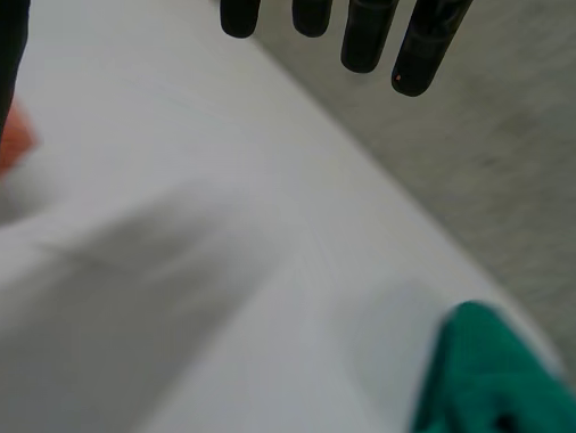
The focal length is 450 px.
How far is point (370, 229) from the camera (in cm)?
48.0
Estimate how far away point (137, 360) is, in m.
0.224
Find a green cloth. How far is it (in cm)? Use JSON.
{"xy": [500, 397], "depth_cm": 24.7}
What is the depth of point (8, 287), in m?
0.210
